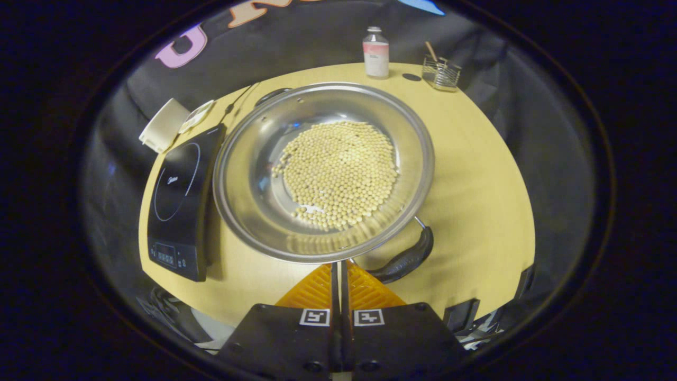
point x=413, y=97 observed depth = 271mm.
depth reading for point x=433, y=284 = 150mm.
point x=460, y=177 z distance from camera = 197mm.
point x=449, y=150 depth value = 215mm.
point x=199, y=213 z distance from camera = 179mm.
point x=440, y=102 camera range = 259mm.
point x=460, y=177 to point x=440, y=102 straight line = 204mm.
